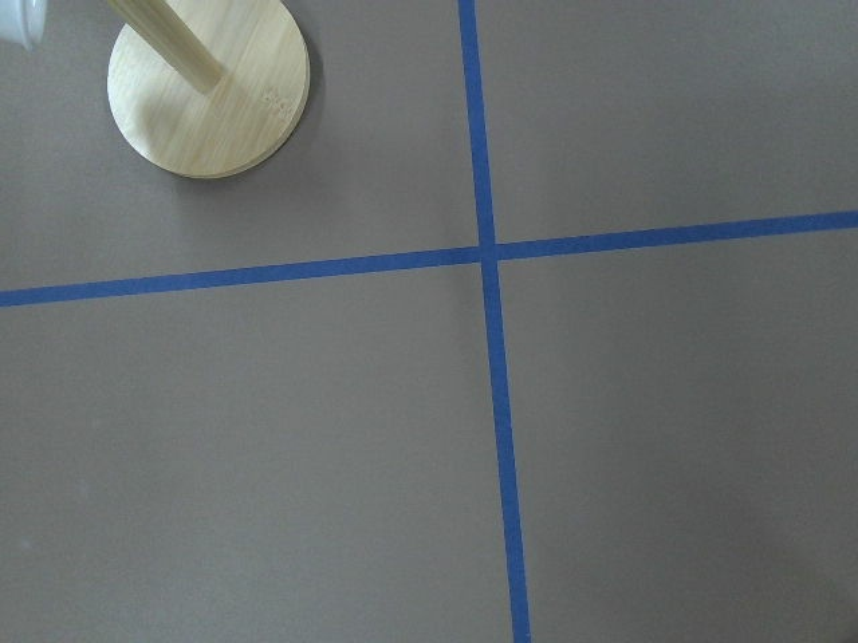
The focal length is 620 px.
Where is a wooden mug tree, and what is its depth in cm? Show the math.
Position in the image: (207, 74)
Opposite edges: (109, 89), (307, 89)
Span in pixels = 307 − 109 = 198 px
Physical span ≈ 12.7 cm
Depth = focal length × physical span ÷ span in pixels = 620 × 12.7 ÷ 198 = 39.8 cm
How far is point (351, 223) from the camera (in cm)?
38.5
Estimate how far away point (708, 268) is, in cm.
36.6
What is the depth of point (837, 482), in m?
0.355
